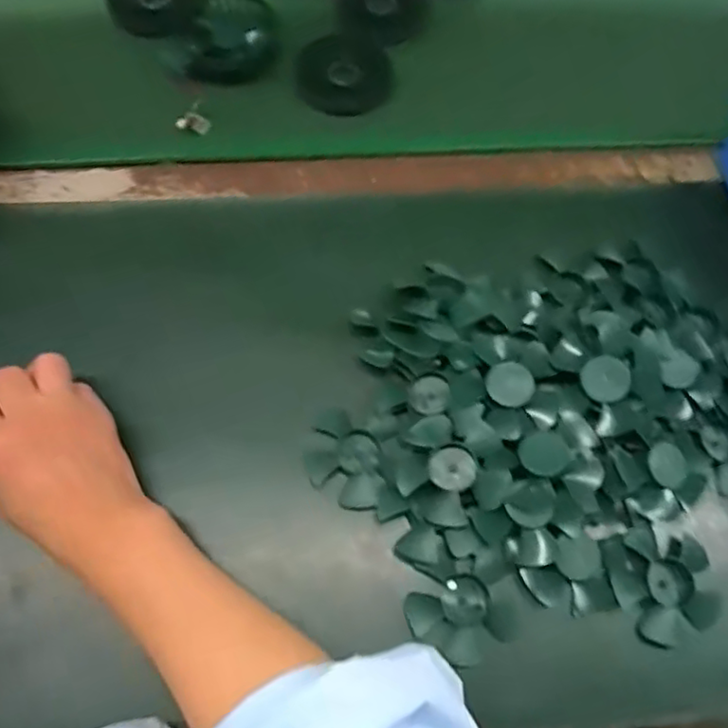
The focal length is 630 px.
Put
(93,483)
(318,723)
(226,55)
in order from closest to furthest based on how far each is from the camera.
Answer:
(318,723) < (93,483) < (226,55)

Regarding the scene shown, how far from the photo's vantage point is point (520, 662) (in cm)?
39.6

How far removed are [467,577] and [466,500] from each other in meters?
0.049

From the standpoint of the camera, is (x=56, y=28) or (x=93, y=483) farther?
(x=56, y=28)

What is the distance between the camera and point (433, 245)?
505 millimetres

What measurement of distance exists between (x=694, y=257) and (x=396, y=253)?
0.829 feet

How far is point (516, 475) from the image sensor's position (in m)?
0.408

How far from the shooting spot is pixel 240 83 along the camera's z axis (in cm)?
56.5

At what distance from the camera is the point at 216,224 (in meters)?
0.509

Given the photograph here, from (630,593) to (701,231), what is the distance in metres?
0.311

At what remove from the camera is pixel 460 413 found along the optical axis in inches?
16.78

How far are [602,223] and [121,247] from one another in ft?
1.278

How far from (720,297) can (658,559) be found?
9.41 inches

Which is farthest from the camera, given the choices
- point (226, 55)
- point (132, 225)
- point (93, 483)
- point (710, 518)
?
point (226, 55)

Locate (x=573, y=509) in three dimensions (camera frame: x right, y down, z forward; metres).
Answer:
(0.133, 0.093, 0.398)

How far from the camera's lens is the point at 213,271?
51.2 centimetres

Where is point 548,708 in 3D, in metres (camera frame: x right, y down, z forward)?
(0.113, 0.211, 0.384)

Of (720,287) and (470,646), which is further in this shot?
(720,287)

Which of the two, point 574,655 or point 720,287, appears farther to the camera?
point 720,287

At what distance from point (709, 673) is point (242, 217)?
1.501 feet

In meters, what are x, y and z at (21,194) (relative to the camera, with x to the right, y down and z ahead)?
(-0.274, -0.135, 0.501)

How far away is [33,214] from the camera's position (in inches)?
19.19

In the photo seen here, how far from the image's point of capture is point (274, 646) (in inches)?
14.55
